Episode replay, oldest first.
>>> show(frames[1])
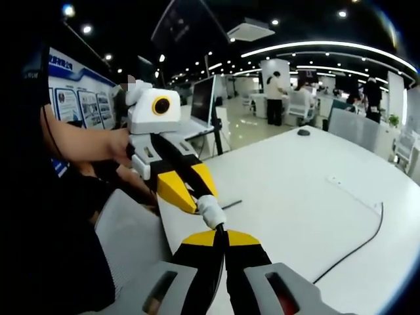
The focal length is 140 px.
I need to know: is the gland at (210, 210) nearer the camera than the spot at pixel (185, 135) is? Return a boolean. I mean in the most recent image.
true
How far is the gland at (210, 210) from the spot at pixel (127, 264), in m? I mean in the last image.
In the real scene, the gland at (210, 210) and the spot at pixel (127, 264) are separated by 0.248 m, point to point.
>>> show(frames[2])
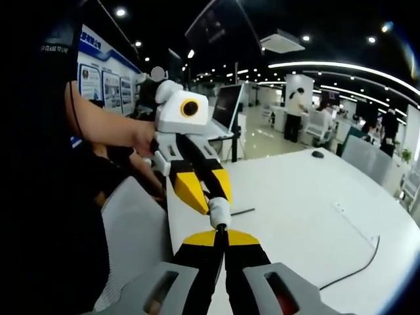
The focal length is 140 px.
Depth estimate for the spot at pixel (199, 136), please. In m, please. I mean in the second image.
The range from the camera to the spot at pixel (199, 136) is 0.222 m.
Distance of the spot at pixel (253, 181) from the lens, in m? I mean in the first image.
From the lens, the spot at pixel (253, 181) is about 0.490 m away.
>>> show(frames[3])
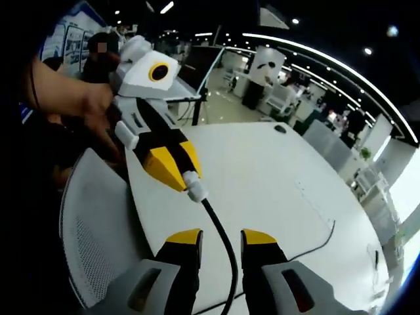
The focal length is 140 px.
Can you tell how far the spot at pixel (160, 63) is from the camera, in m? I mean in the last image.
The spot at pixel (160, 63) has a depth from the camera of 0.121 m.
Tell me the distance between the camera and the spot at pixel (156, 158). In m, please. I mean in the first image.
The depth of the spot at pixel (156, 158) is 0.145 m.
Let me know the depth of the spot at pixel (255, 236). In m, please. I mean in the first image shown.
The spot at pixel (255, 236) sits 0.305 m from the camera.
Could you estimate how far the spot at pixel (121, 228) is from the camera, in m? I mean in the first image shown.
The distance between the lens and the spot at pixel (121, 228) is 0.241 m.
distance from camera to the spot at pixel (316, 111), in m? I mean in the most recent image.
The spot at pixel (316, 111) is at a depth of 1.998 m.
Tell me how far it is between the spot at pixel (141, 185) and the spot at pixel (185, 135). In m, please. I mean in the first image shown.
Going straight from the spot at pixel (141, 185) to the spot at pixel (185, 135) covers 0.523 m.
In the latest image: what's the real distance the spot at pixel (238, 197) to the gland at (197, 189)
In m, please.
The direct distance between the spot at pixel (238, 197) and the gland at (197, 189) works out to 0.303 m.
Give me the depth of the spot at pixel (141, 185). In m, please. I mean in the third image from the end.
Relative to the camera, the spot at pixel (141, 185) sits at a depth of 0.845 m.
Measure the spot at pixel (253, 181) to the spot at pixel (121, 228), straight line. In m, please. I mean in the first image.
As the crow flies, the spot at pixel (253, 181) to the spot at pixel (121, 228) is 0.439 m.
